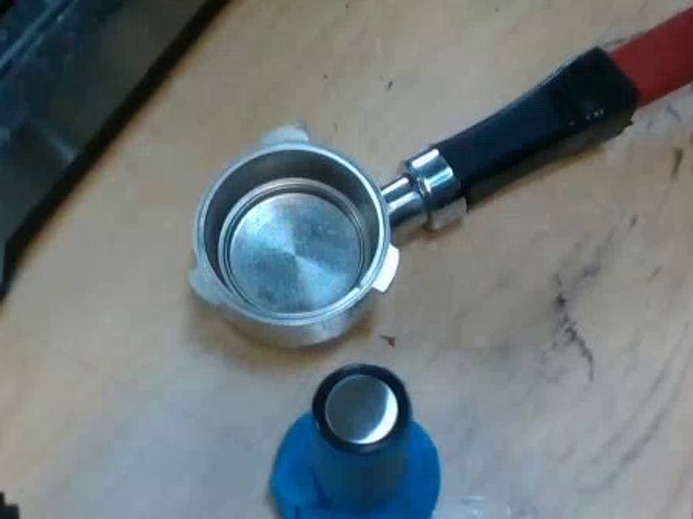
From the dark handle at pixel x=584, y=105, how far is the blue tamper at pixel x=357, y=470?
About 6.4 inches.
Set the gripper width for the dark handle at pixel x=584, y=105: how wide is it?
About 1.0 inches.
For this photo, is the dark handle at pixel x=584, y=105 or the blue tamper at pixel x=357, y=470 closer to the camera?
The blue tamper.
